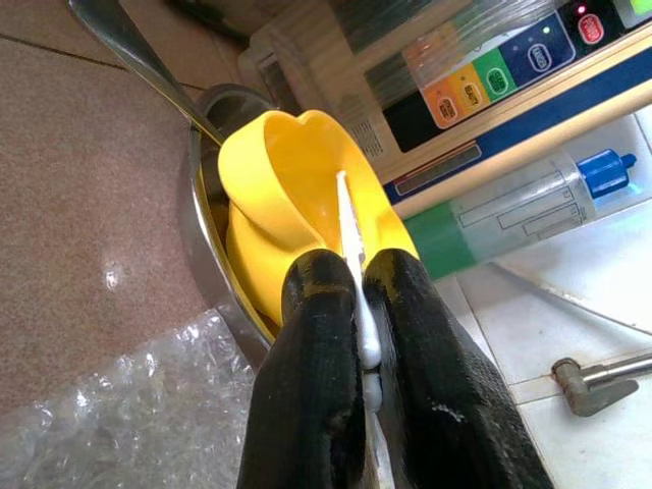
camera-to-metal dish at column 204, row 265 distance: 136 mm
the surface at column 354, row 88 depth estimate: 304 mm
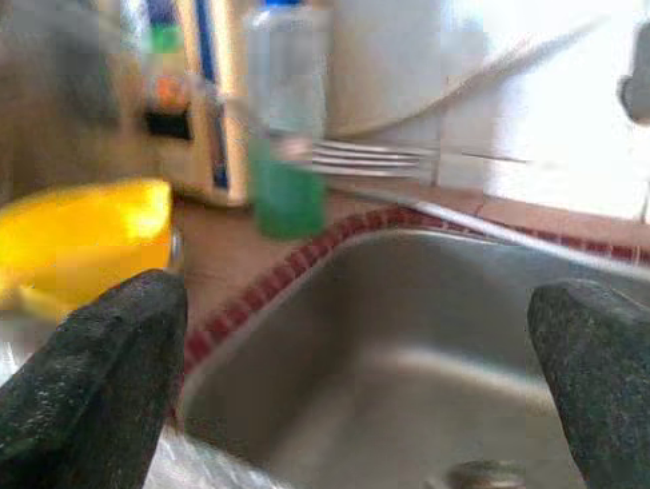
camera-to-surface at column 252, row 165 distance: 417 mm
the surface at column 367, row 476 depth estimate: 410 mm
